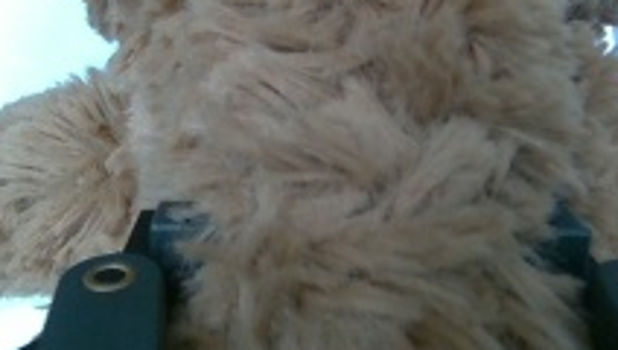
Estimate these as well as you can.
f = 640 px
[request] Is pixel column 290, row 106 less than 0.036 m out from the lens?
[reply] nope
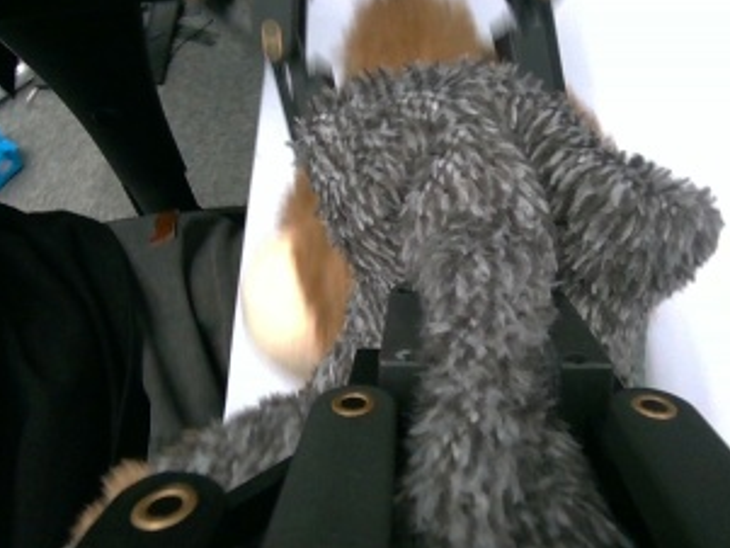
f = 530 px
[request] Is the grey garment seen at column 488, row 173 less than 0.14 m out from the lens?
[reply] yep
